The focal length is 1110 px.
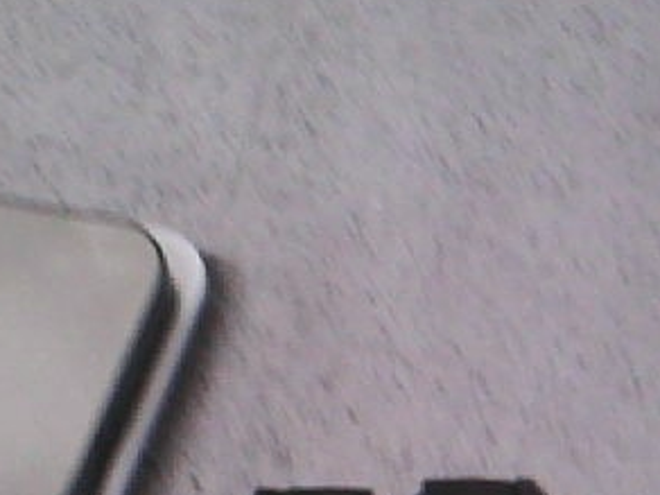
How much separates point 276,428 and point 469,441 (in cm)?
5.7

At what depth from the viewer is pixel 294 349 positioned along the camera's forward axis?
1.136ft

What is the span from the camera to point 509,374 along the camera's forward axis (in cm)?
33.5

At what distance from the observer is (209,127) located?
1.312 ft

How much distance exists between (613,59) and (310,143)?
0.115 m

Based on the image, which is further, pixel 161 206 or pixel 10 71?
pixel 10 71

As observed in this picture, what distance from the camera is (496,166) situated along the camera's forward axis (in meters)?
0.381

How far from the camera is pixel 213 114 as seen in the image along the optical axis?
1.323ft

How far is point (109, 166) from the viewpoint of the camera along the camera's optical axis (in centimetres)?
39.3

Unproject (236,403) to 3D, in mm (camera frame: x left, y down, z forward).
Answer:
(28, 47, 337)

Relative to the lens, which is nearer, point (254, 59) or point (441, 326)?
point (441, 326)

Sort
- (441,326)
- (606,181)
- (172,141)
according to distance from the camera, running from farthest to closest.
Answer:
(172,141), (606,181), (441,326)

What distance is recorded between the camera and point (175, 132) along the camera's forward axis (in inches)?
15.72

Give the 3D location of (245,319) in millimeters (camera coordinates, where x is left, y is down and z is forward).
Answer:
(27, 23, 354)

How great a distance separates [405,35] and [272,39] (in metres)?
0.050

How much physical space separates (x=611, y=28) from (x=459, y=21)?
56 millimetres

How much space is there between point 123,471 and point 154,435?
2.7cm

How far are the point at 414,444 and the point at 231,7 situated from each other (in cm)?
19.5

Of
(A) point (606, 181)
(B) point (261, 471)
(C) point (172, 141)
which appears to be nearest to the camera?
(B) point (261, 471)

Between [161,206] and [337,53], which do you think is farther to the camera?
[337,53]

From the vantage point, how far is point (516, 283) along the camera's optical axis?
0.353 m

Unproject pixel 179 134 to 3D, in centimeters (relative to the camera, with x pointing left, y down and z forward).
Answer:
(5.3, -4.0, 39.9)

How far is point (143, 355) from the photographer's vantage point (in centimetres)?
32.1
